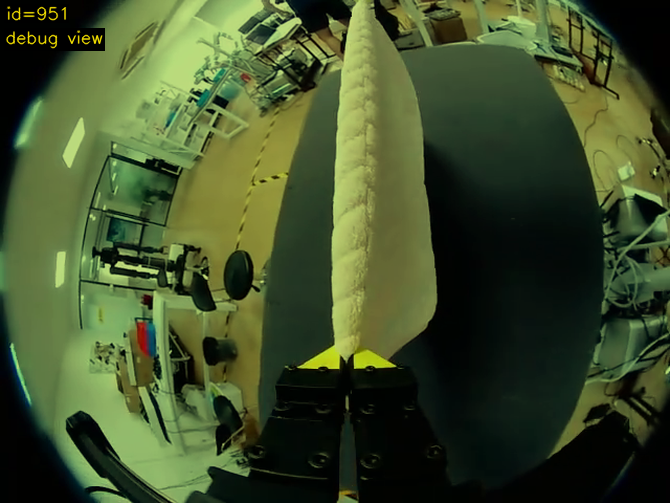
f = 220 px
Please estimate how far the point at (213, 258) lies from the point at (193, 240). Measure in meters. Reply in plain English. Around 0.83 m, point to point.
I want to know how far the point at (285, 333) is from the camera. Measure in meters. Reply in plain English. The camera is 0.45 m from the point at (285, 333).
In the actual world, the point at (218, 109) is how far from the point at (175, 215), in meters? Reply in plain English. It comes to 2.42 m.
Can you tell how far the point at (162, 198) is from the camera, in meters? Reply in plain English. Depth: 3.55 m.
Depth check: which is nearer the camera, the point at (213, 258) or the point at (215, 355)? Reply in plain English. The nearer one is the point at (215, 355).
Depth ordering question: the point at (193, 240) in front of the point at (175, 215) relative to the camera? yes
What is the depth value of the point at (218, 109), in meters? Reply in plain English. Roughly 1.95 m from the viewpoint.
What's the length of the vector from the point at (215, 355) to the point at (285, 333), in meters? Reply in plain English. Estimated: 1.58 m.
